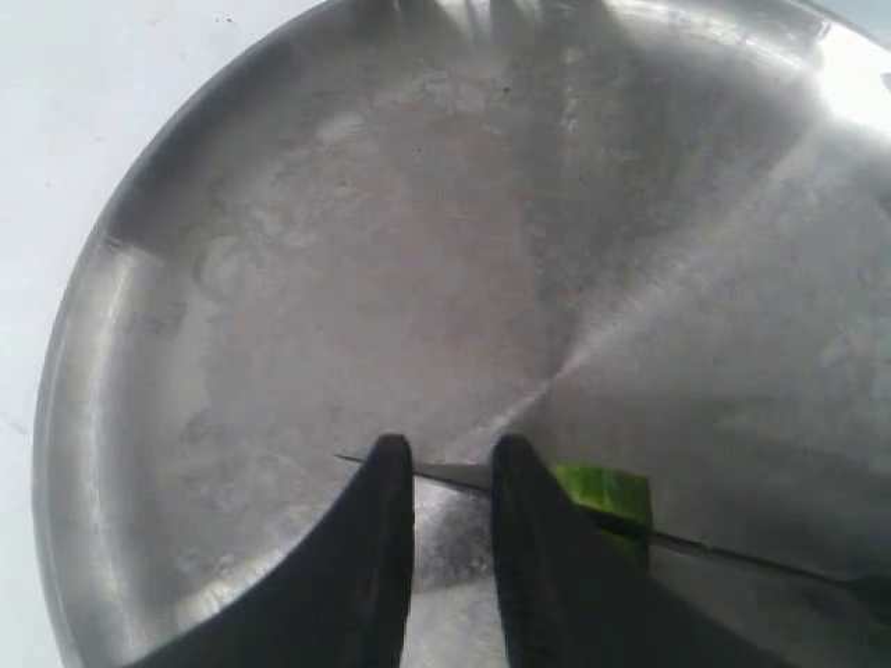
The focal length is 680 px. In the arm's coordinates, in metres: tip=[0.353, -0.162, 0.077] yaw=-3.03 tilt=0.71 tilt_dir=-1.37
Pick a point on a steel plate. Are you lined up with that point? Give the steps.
Steel plate: pixel (586, 226)
Where the gripper would land if lowered vertically: (466, 505)
Error right in the picture: about 0.036 m
Error up in the picture: about 0.078 m
Picture right, in the arm's axes = (cos(yaw), sin(yaw)) = (cos(-3.03), sin(-3.03)) = (-0.994, -0.111)
Picture up, in the arm's axes = (-sin(yaw), cos(yaw)) = (0.111, -0.994)
Move = error right * picture right + error up * picture up = 0.036 * (-0.994, -0.111) + 0.078 * (0.111, -0.994) = (-0.027, -0.082) m
New position = tip + move = (0.353, -0.162) + (-0.027, -0.082) = (0.326, -0.244) m
Distance to move = sqrt((-0.027)^2 + (-0.082)^2) = 0.086 m
Lined up (within 0.02 m)? 0.086 >= 0.02, so no
